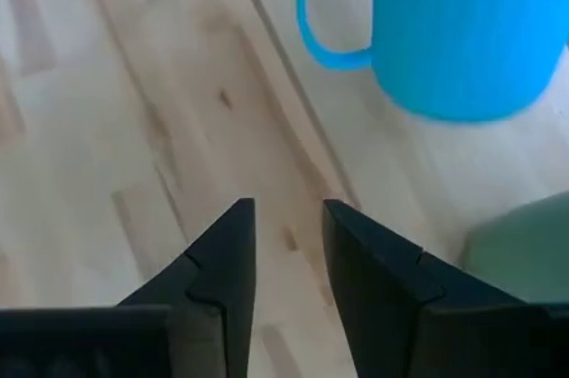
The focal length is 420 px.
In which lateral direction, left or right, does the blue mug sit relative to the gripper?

Right.

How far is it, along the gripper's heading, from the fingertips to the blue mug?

About 6.6 cm.

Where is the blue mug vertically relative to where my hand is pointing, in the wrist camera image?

Up: 4.7 cm.

